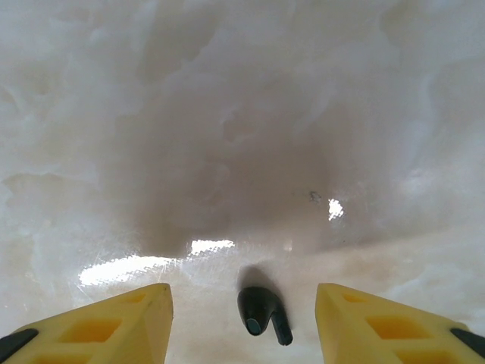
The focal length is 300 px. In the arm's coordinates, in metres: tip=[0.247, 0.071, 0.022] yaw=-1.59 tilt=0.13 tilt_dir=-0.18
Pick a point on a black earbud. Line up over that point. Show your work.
Black earbud: at (261, 309)
Spot straight below the gripper: (243, 268)
Offset right in the image: about 0.006 m
Offset up in the image: about -0.011 m
Image right, in the arm's axes = (cos(yaw), sin(yaw)) = (cos(-1.59), sin(-1.59)) = (-0.019, -1.000)
Image up, in the arm's axes = (-sin(yaw), cos(yaw)) = (1.000, -0.019)
Move = offset right * image right + offset up * image up = 0.006 * (-0.019, -1.000) + (-0.011) * (1.000, -0.019) = (-0.011, -0.006) m
New position = tip + move = (0.247, 0.071) + (-0.011, -0.006) = (0.236, 0.065) m
Length of the move = sqrt((-0.011)^2 + (-0.006)^2) = 0.013 m
Lined up already (within 0.02 m)? 0.013 < 0.02, so yes
